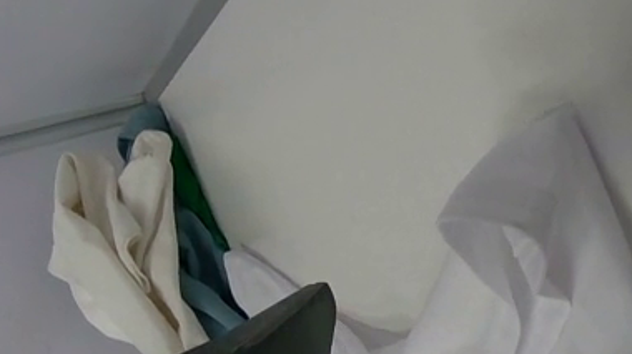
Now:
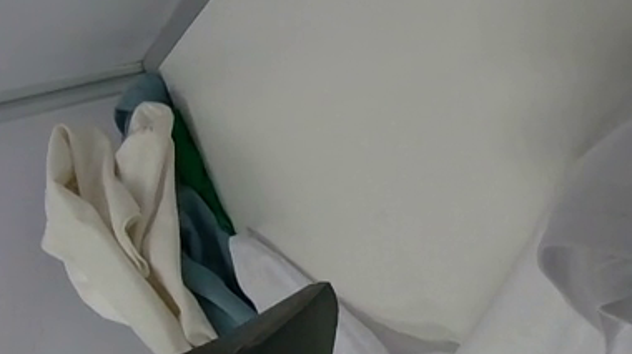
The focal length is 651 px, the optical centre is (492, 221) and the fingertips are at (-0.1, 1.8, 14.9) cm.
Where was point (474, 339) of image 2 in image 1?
[426, 320]
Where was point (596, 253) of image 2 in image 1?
[494, 237]
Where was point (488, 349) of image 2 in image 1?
[434, 327]
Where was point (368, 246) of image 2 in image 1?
[344, 251]
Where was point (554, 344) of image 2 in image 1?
[485, 318]
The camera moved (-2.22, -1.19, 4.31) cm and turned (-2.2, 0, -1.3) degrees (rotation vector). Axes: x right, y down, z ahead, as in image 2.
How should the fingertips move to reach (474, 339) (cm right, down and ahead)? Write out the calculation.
In image 1: (426, 320)
Lens distortion: small
Without the rotation = (426, 320) rotated by (2.2, 0, 1.3) degrees = (424, 293)
Disparity in x = 424 - 474 = -50 px
Pixels from centre = 424 - 492 = -68 px
Depth = (focal length * move right - pixels from centre * move ahead) / disparity = (651 * (-2.22) - (-68) * 4.31) / (-50) = (-1445.22 - (-293.08)) / (-50) = -1152.14 / (-50) = 23.0 cm
Right of the camera = (x - centre x) * depth / focal length = (474 - 492) * 23.0 / 651 = -0.6 cm
Down from the camera = (y - centre y) * depth / focal length = (339 - 221) * 23.0 / 651 = 4.2 cm
From the fingertips = (right, down, depth) - fingertips = (-0.6, 4.2, 23.0) - (-0.1, 1.8, 14.9) = (-0.5, 2.4, 8.1) cm
Would closing now pinch that exact spot? no
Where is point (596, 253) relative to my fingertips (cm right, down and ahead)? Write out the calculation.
In image 1: (494, 237)
Lens distortion: small
Without the rotation = (494, 237) rotated by (2.2, 0, 1.3) degrees = (494, 212)
Disparity in x = 494 - 596 = -102 px
Pixels from centre = 494 - 492 = 2 px
Depth = (focal length * move right - pixels from centre * move ahead) / disparity = (651 * (-2.22) - 2 * 4.31) / (-102) = (-1445.22 - 8.62) / (-102) = -1453.84 / (-102) = 14.3 cm
Right of the camera = (x - centre x) * depth / focal length = (596 - 492) * 14.3 / 651 = 2.3 cm
Down from the camera = (y - centre y) * depth / focal length = (253 - 221) * 14.3 / 651 = 0.7 cm
From the fingertips = (right, down, depth) - fingertips = (2.3, 0.7, 14.3) - (-0.1, 1.8, 14.9) = (2.4, -1.1, -0.6) cm
Would closing now pinch that exact spot? maybe
